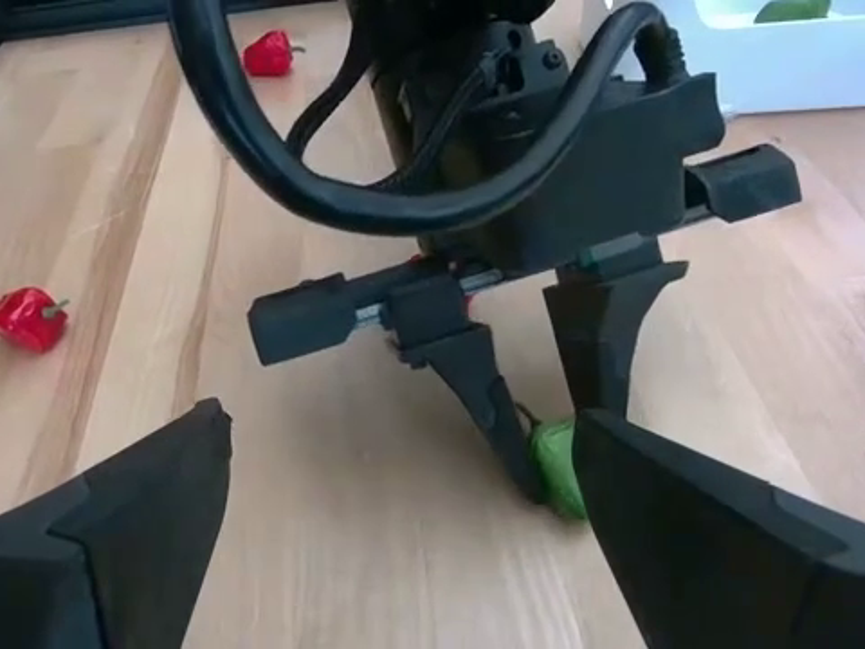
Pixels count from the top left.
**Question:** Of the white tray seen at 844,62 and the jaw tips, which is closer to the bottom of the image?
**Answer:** the jaw tips

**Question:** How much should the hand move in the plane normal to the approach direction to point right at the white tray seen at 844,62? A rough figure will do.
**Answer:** right by 0.25 meters, up by 0.08 meters

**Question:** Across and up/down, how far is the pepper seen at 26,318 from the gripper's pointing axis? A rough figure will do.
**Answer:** left by 0.17 meters, down by 0.04 meters

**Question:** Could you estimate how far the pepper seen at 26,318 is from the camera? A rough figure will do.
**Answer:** 0.27 meters

